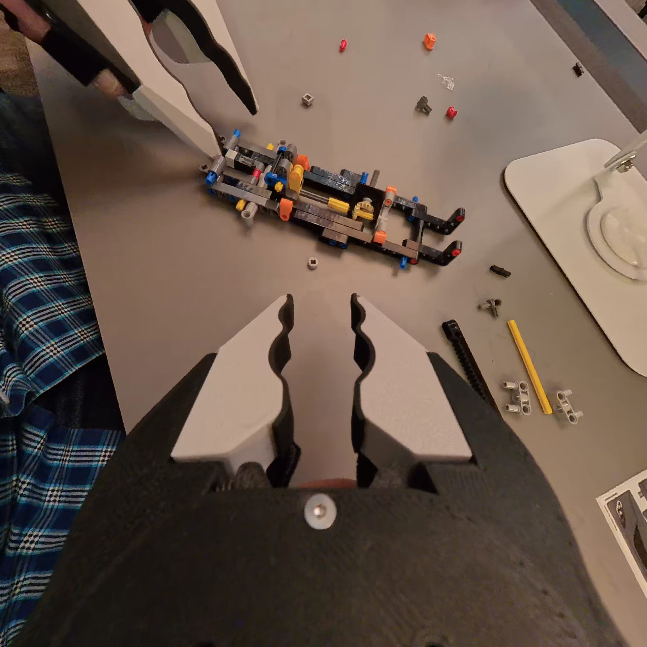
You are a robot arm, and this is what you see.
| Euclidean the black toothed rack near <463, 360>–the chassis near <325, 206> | 15.9 centimetres |
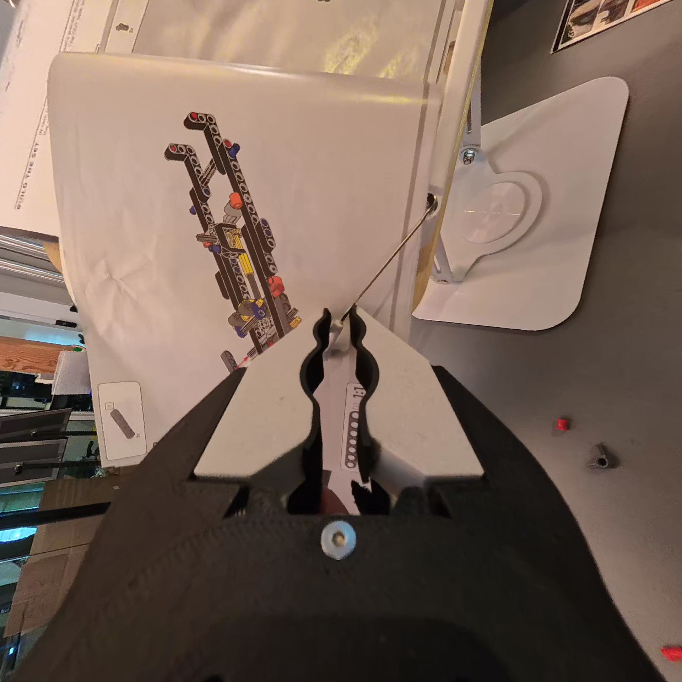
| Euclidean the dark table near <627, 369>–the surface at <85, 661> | 29.1 centimetres |
